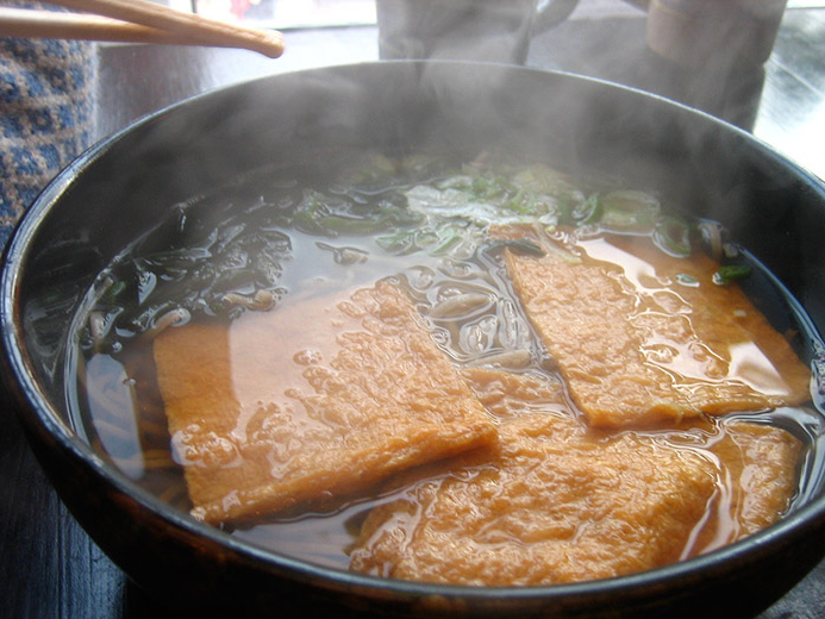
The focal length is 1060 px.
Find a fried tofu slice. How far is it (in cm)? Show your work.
Location: (572, 504)
Endpoints: (357, 543), (793, 468)
Size in pixels = sqrt((793 - 357)^2 + (543 - 468)^2) = 442 px
Physical size: about 8.2 cm
Depth = focal length * physical size / size in pixels = 1060 * 8.2 / 442 = 19.7 cm
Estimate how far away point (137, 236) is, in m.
0.253
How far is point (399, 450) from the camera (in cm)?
19.8
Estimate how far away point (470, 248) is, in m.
0.263
